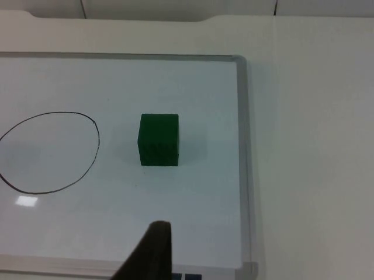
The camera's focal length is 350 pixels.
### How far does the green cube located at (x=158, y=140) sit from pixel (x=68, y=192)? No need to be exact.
~13cm

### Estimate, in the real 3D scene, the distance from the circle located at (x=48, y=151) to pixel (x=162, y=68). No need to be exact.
~23cm

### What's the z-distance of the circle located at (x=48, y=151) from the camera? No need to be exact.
~50cm

